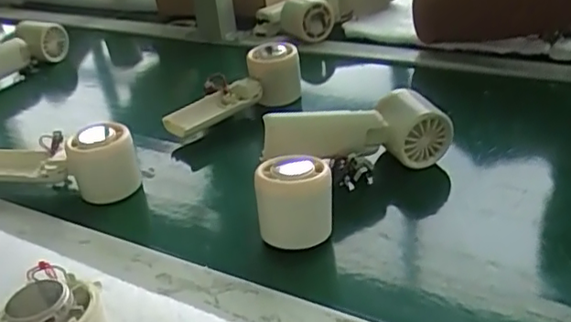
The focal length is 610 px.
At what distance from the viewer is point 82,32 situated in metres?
1.024

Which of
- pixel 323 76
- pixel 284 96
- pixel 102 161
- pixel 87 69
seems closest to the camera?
pixel 102 161

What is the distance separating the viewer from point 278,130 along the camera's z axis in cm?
48.0

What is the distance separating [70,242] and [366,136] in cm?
25.4

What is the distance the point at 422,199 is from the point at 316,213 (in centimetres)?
15.3

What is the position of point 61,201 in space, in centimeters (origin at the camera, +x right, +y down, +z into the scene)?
(-20.3, 3.7, 54.9)

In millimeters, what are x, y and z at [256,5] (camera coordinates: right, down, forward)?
(-43, -233, 904)

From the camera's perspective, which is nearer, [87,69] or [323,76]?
[323,76]

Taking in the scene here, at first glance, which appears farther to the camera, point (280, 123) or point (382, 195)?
point (382, 195)

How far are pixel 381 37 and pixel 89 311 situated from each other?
0.599 meters

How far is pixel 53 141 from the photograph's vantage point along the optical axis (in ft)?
1.852

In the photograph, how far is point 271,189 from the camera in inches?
17.14

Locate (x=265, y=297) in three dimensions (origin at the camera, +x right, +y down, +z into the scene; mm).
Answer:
(-13, 91, 402)

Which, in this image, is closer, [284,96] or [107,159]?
[107,159]

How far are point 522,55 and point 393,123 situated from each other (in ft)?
0.889

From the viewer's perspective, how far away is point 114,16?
0.967m

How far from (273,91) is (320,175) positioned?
0.230 metres

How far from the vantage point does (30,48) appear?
33.25 inches

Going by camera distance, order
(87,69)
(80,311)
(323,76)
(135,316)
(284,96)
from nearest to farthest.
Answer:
(80,311)
(135,316)
(284,96)
(323,76)
(87,69)

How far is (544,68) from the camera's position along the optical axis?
67.3 cm

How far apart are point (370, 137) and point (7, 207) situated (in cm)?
32.2

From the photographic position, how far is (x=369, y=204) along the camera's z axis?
0.551 m

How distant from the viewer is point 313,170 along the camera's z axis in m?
0.433
